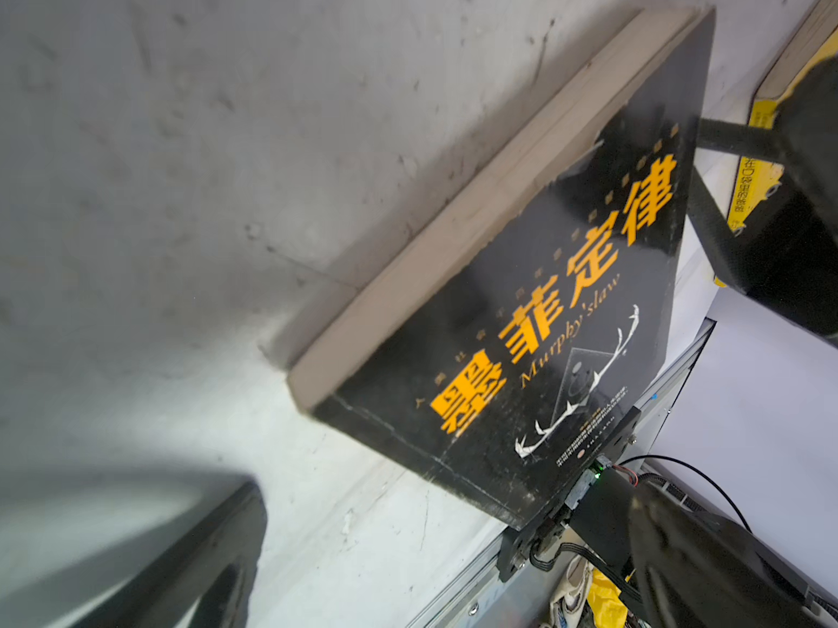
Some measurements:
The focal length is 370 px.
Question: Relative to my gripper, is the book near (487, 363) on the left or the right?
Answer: Right.

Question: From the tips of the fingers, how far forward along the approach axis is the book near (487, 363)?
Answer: The book near (487, 363) is 32 mm ahead.

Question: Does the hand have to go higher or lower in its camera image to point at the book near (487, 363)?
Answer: Looks like up.

